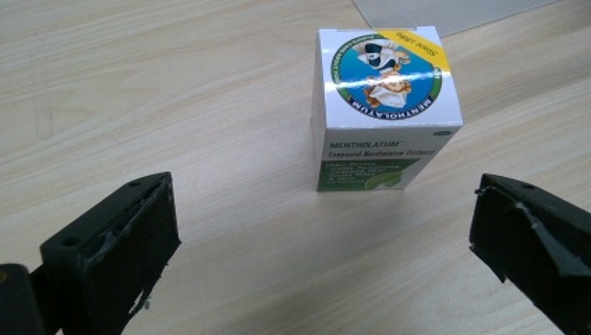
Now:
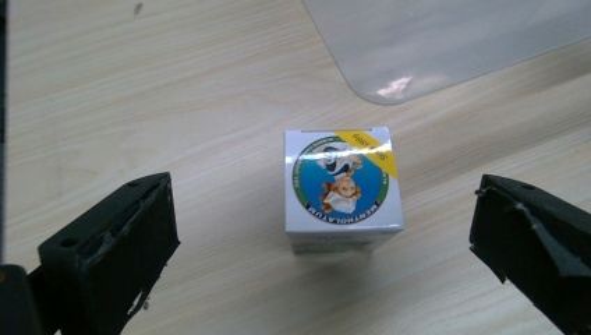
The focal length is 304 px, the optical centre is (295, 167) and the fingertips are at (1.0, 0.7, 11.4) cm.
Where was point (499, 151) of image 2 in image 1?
[534, 89]
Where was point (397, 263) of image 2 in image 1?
[434, 199]
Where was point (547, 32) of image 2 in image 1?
out of view
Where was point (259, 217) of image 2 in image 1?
[278, 154]
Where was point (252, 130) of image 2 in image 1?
[267, 69]
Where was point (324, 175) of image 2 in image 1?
[367, 70]
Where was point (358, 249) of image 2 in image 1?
[391, 182]
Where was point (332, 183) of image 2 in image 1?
[377, 78]
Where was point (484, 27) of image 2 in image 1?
out of view
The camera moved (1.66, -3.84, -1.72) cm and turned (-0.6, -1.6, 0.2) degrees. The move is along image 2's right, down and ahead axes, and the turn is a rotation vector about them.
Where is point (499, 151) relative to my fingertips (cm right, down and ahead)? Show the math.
Match in image 1: (534, 89)
Lens distortion: small
Without the rotation = (534, 89) rotated by (0.6, 1.6, -0.2) degrees = (548, 83)
Shift in y = 83 − 151 = -68 px
Pixels from centre = 83 − 167 = -84 px
Depth = (focal length × move down − pixels from centre × move ahead) ÷ shift = (304 × (-3.84) − (-84) × (-1.72)) ÷ (-68) = (-1167.36 − 144.48) ÷ (-68) = -1311.84 ÷ (-68) = 19.3 cm
Right of the camera = (x − centre x) × depth ÷ focal length = (499 − 295) × 19.3 ÷ 304 = 13.0 cm
Down from the camera = (y − centre y) × depth ÷ focal length = (151 − 167) × 19.3 ÷ 304 = -1.0 cm
Offset = (right, down, depth) − fingertips = (13.0, -1.0, 19.3) − (1.0, 0.7, 11.4) = (12.0, -1.7, 7.9) cm
Between the fingers? no
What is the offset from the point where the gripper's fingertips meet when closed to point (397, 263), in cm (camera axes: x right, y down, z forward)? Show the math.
Match in image 1: (434, 199)
Lens distortion: small
Without the rotation = (434, 199) rotated by (0.6, 1.6, -0.2) degrees = (444, 196)
Shift in y = 196 − 263 = -67 px
Pixels from centre = 196 − 167 = 29 px
Depth = (focal length × move down − pixels from centre × move ahead) ÷ shift = (304 × (-3.84) − 29 × (-1.72)) ÷ (-67) = (-1167.36 − (-49.88)) ÷ (-67) = -1117.48 ÷ (-67) = 16.7 cm
Right of the camera = (x − centre x) × depth ÷ focal length = (397 − 295) × 16.7 ÷ 304 = 5.6 cm
Down from the camera = (y − centre y) × depth ÷ focal length = (263 − 167) × 16.7 ÷ 304 = 5.3 cm
Offset = (right, down, depth) − fingertips = (5.6, 5.3, 16.7) − (1.0, 0.7, 11.4) = (4.6, 4.6, 5.3) cm
Between the fingers? no
